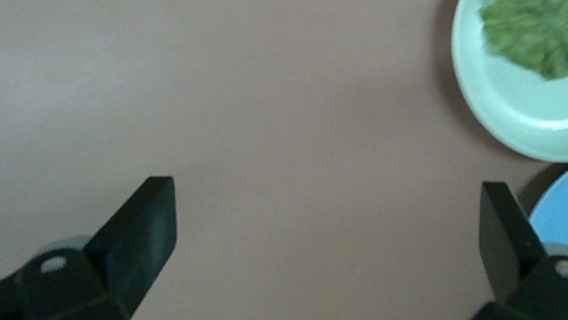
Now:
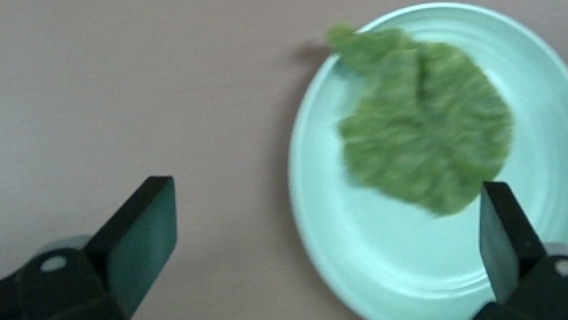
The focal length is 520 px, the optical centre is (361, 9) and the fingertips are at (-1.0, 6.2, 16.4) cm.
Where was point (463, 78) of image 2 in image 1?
out of view
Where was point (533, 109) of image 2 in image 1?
out of view
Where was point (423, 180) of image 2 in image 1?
[539, 53]
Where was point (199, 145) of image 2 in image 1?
[382, 19]
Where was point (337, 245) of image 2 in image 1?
[479, 92]
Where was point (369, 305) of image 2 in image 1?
[501, 132]
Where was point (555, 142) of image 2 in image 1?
out of view
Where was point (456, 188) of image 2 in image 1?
[562, 61]
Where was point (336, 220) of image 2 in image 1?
[478, 76]
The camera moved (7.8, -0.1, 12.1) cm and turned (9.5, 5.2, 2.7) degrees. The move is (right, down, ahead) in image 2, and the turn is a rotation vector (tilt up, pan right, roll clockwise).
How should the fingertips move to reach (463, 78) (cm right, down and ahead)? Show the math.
Same point in image 1: out of view, so can't triangulate
Estimated depth ≈ 34.0 cm
Right of the camera = (x - centre x) * depth / focal length = (463 - 361) * 34.0 / 520 = 6.7 cm
Down from the camera = (y - centre y) * depth / focal length = (78 - 9) * 34.0 / 520 = 4.5 cm
From the fingertips = (right, down, depth) - fingertips = (6.7, 4.5, 34.0) - (-1.0, 6.2, 16.4) = (7.7, -1.7, 17.6) cm
Would the fingertips close on that exact spot? no
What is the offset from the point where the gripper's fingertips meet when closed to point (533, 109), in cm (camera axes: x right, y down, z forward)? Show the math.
Same point in image 1: out of view, so can't triangulate
Estimated depth ≈ 35.0 cm
Right of the camera = (x - centre x) * depth / focal length = (533 - 361) * 35.0 / 520 = 11.6 cm
Down from the camera = (y - centre y) * depth / focal length = (109 - 9) * 35.0 / 520 = 6.7 cm
From the fingertips = (right, down, depth) - fingertips = (11.6, 6.7, 35.0) - (-1.0, 6.2, 16.4) = (12.6, 0.5, 18.6) cm
Would the fingertips close on that exact spot? no
